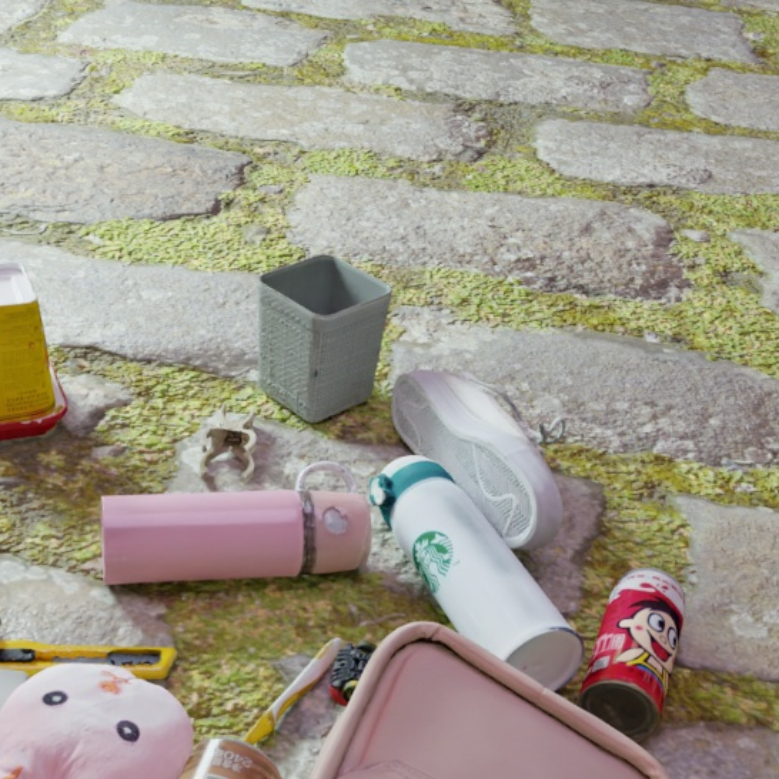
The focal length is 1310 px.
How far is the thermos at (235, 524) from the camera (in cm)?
97.3
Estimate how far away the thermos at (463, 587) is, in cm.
95.4
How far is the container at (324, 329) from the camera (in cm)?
115.4
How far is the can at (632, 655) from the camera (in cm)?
90.0
